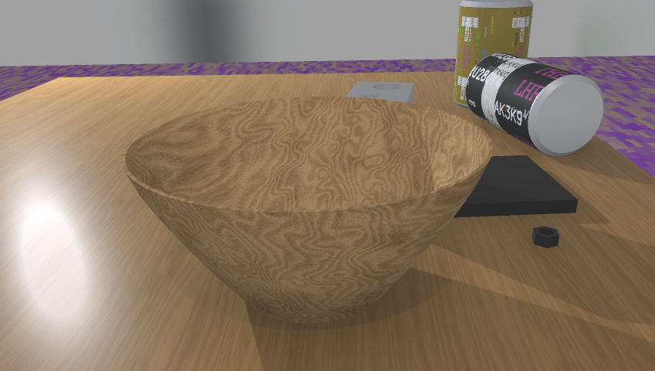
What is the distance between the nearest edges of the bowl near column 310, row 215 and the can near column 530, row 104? about 16.2 centimeters
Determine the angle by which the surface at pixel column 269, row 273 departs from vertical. about 31°
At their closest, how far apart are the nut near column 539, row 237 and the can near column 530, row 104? about 13.5 centimeters
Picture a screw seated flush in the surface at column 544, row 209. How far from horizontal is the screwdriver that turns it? about 0°
